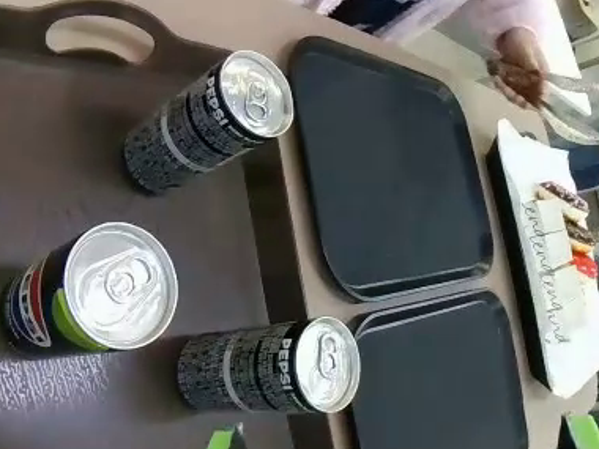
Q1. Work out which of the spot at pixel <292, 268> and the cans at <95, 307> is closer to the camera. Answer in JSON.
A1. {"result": "cans at <95, 307>"}

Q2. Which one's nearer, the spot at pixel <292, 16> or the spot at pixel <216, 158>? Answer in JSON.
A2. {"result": "spot at pixel <216, 158>"}

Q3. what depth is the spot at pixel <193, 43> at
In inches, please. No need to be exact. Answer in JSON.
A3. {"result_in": 16}

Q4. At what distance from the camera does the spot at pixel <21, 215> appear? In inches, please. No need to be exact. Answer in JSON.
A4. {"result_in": 12}

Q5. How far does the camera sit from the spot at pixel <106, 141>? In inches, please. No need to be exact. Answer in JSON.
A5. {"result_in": 14}

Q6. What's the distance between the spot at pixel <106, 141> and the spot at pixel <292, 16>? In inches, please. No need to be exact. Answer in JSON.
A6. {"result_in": 10}

